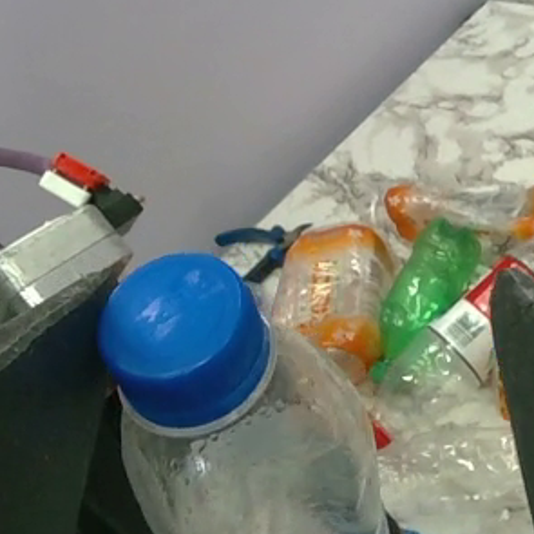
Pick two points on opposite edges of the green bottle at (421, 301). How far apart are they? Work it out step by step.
Physical size ≈ 13.5 cm
Endpoints: (391, 359), (461, 226)
Size in pixels = √((461 − 391)² + (359 − 226)²) = 150 px
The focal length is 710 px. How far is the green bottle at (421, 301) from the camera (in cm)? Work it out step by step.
Distance from the camera = focal length × physical size ÷ size in pixels = 710 × 13.5 ÷ 150 = 63.9 cm
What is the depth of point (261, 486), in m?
0.153
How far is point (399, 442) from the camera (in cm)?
58.7
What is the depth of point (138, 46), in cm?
79.1
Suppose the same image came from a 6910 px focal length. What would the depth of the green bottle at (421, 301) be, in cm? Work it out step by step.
Distance from the camera = focal length × physical size ÷ size in pixels = 6910 × 13.5 ÷ 150 = 621.9 cm
